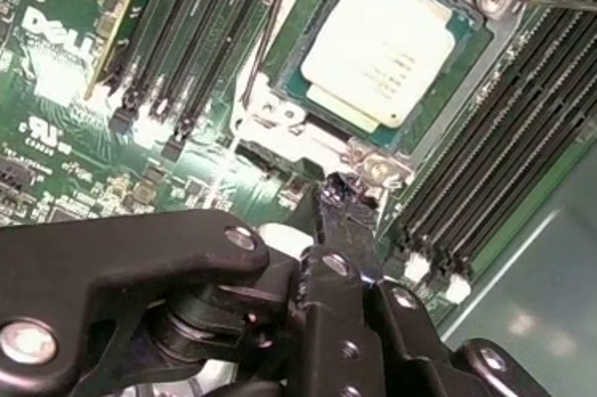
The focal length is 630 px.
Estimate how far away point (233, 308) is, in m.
0.11
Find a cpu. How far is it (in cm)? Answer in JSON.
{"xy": [382, 48], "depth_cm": 21.5}
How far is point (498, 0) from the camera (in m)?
0.21
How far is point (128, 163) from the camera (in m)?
0.25
